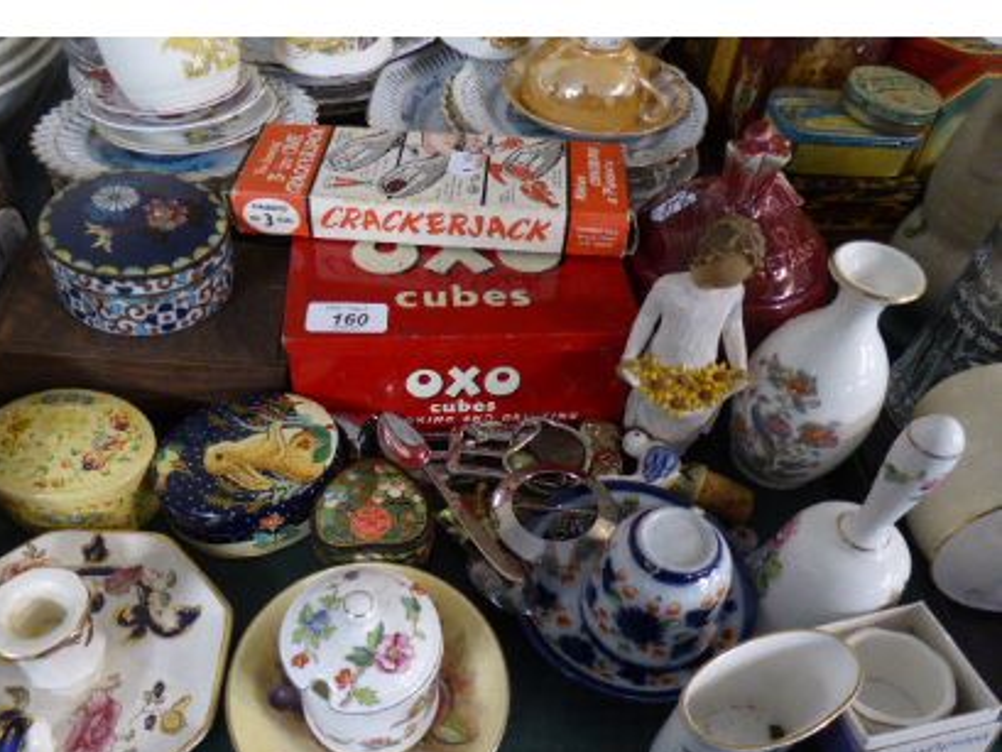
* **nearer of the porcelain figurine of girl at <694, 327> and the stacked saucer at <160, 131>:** The porcelain figurine of girl.
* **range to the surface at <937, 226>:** 756 millimetres.
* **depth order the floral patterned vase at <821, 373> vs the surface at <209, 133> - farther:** The surface at <209, 133>.
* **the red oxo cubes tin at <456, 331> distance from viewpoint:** 682 millimetres.
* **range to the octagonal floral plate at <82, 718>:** 628 millimetres.
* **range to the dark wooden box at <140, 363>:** 698 millimetres.
